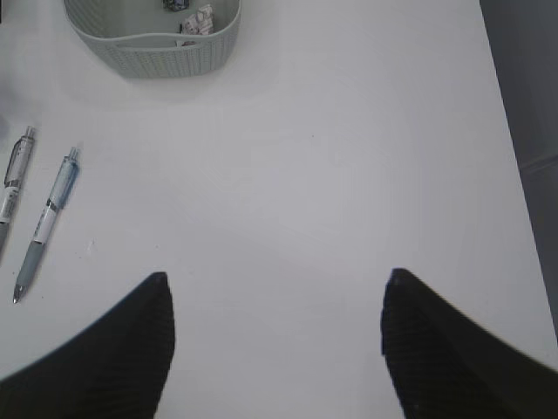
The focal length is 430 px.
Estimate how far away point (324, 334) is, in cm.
41.4
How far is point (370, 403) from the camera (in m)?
0.41
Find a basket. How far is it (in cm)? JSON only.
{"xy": [134, 41], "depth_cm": 35.7}
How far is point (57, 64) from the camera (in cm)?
44.3
